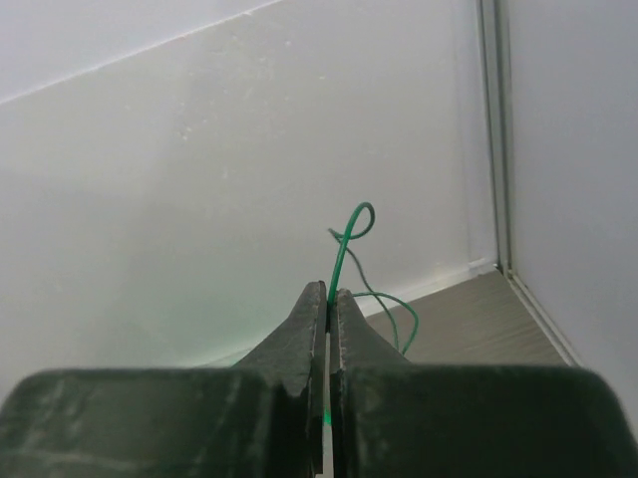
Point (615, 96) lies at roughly 41 centimetres from the camera.
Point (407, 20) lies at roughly 57 centimetres from the camera.
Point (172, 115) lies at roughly 60 centimetres from the camera.
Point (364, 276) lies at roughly 84 centimetres from the camera.
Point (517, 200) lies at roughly 72 centimetres from the camera.
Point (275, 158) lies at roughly 66 centimetres from the camera.
